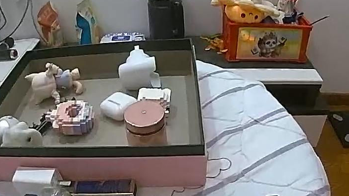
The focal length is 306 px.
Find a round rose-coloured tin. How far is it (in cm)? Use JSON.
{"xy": [146, 118], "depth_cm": 32.4}
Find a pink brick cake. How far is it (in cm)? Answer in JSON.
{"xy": [74, 118], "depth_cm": 37.7}
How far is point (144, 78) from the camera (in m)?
0.427
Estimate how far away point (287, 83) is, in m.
0.993
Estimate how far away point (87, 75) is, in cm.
49.7
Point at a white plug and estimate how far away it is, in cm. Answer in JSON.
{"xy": [138, 71], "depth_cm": 42.0}
